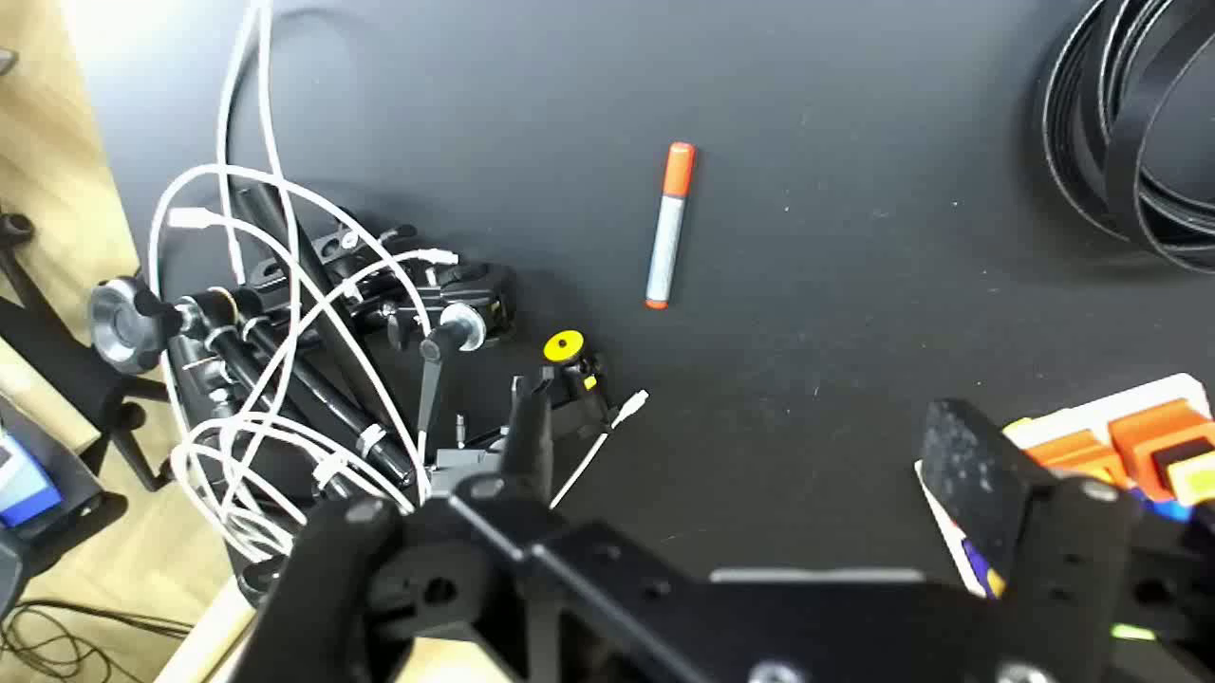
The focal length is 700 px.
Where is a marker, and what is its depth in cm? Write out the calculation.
Pixel: (670, 227)
Opposite edges: (655, 308), (684, 143)
Size in the image = √((684 - 655)² + (308 - 143)²) = 168 px
Physical size ≈ 13.4 cm
Distance = focal length · physical size / size in the image = 700 · 13.4 / 168 = 55.8 cm
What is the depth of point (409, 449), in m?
0.54
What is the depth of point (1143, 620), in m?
0.12
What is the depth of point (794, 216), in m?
0.54
